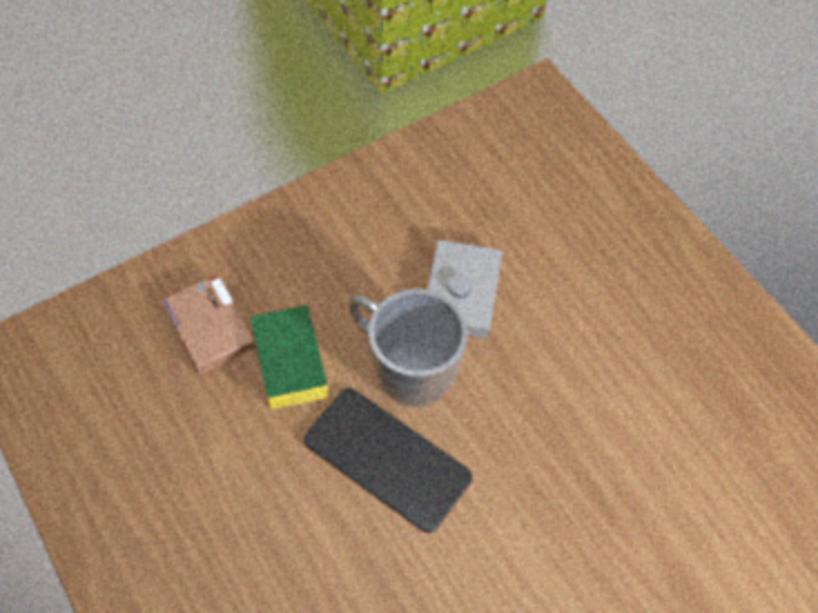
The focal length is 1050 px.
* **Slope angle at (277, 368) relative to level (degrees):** 0
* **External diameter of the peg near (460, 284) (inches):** 1
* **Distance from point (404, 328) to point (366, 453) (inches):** 5
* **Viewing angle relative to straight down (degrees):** 30
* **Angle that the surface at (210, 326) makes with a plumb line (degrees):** 90
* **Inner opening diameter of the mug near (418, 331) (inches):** 3
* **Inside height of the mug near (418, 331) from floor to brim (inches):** 3
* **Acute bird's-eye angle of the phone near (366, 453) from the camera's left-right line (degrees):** 36
